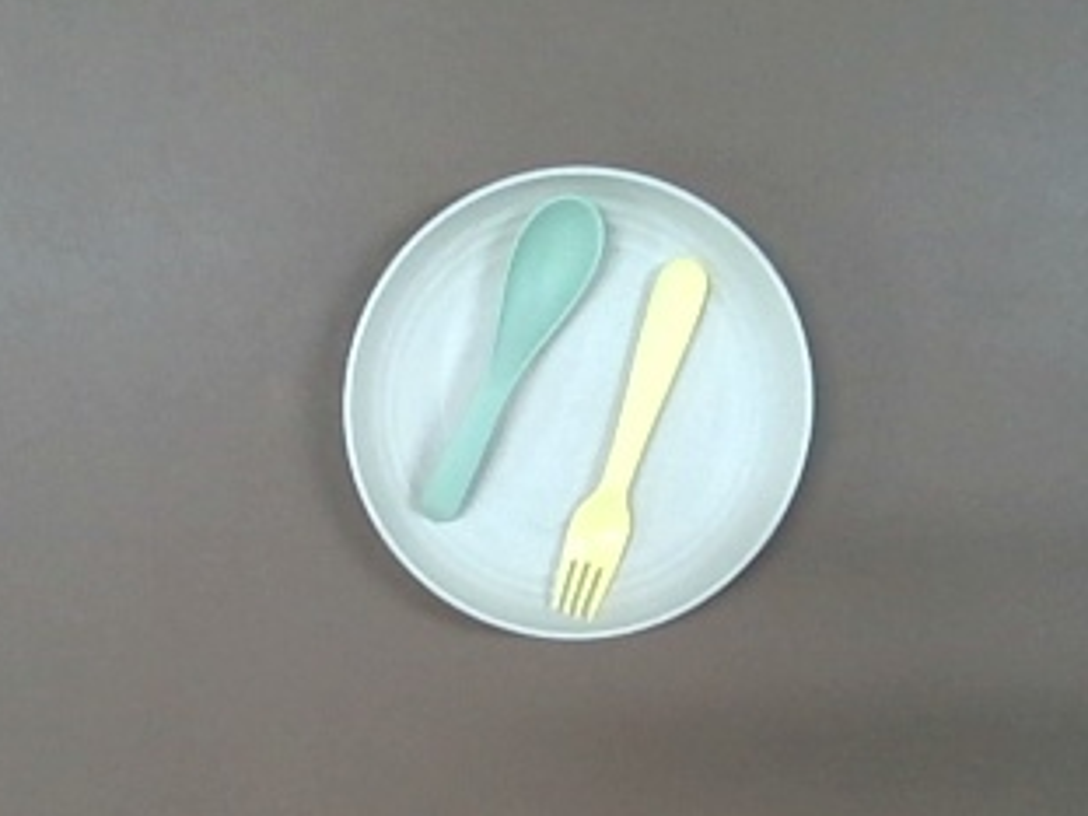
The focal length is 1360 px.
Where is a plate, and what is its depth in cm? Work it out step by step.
Location: (746, 474)
Opposite edges: (578, 166), (578, 639)
Span in pixels = 639 - 166 = 473 px
Physical span ≈ 20.3 cm
Distance from the camera = focal length * physical span / span in pixels = 1360 * 20.3 / 473 = 58.4 cm
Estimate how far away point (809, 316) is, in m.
0.592
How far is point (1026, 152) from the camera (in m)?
0.578
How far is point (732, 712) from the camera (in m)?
0.622
